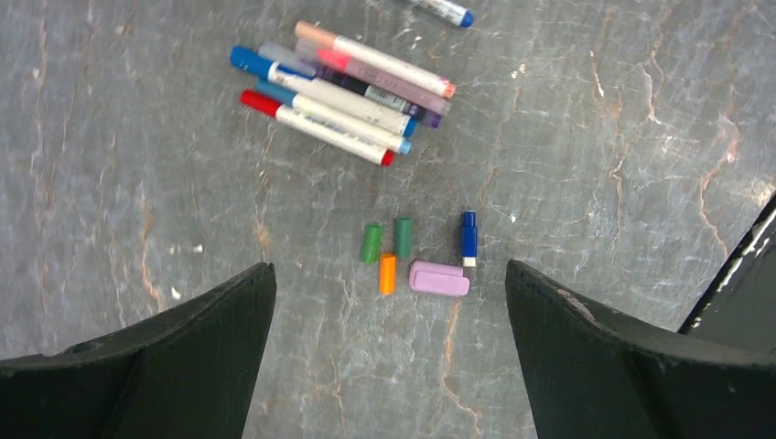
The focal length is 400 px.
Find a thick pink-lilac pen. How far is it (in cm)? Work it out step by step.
Location: (338, 59)
Edge pixels: (298, 43), (449, 108)
Span in pixels = √((449 − 298)² + (108 − 43)²) = 164 px
Real span ≈ 11.8 cm
Depth = focal length × real span ÷ span in pixels = 400 × 11.8 ÷ 164 = 28.8 cm
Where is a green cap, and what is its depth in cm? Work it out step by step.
Location: (372, 233)
Edge pixels: (368, 263), (375, 222)
Span in pixels = √((375 − 368)² + (263 − 222)²) = 42 px
Real span ≈ 3.3 cm
Depth = focal length × real span ÷ span in pixels = 400 × 3.3 ÷ 42 = 31.4 cm
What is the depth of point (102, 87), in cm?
30.9
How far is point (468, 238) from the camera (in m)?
0.30
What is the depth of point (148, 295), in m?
0.34
